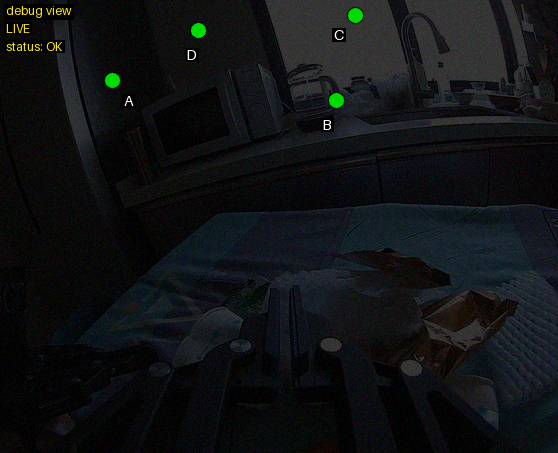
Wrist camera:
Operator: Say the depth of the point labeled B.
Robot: 88.3 centimeters
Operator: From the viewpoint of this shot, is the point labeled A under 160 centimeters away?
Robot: yes
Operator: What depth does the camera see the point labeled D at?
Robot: 91.9 centimeters
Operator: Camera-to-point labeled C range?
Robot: 91.4 centimeters
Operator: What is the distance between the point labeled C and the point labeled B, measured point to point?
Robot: 57.9 centimeters
